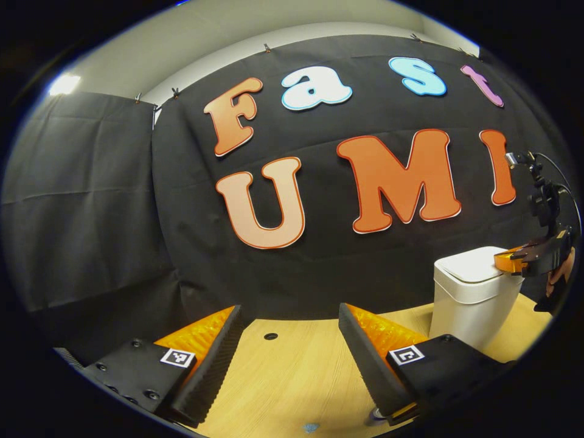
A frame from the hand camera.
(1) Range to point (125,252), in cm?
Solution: 50.3 centimeters
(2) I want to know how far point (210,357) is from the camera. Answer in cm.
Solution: 6.9 centimeters
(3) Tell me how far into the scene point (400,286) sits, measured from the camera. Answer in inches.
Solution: 20.4 inches
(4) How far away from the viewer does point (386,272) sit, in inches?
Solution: 20.6 inches
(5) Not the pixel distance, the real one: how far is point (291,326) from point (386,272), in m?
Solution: 0.385 meters
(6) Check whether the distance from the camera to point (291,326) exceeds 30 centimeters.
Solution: yes
